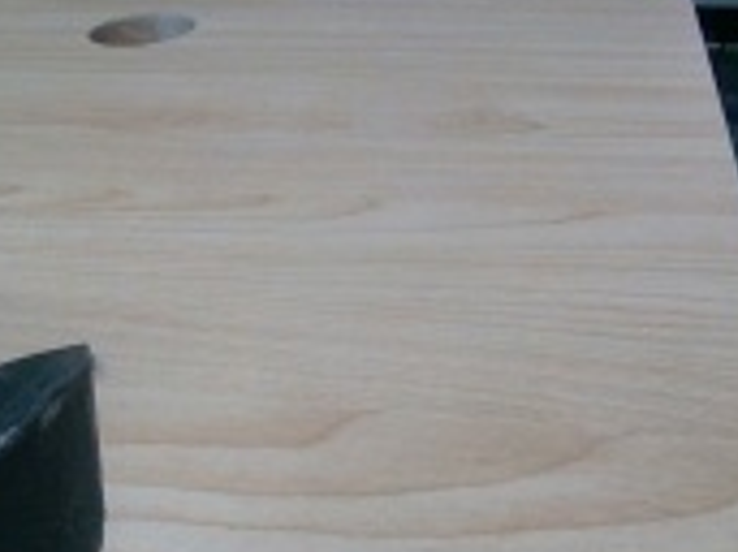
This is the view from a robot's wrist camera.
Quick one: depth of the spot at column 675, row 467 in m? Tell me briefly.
Looks like 0.184 m.
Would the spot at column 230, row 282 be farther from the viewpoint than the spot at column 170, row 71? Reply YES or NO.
NO
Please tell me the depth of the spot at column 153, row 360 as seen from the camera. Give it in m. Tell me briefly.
Estimated at 0.225 m.
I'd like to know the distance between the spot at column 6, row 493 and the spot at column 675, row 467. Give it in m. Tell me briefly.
Straight line: 0.144 m.
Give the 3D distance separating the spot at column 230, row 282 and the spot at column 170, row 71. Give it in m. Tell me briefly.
Just about 0.176 m.
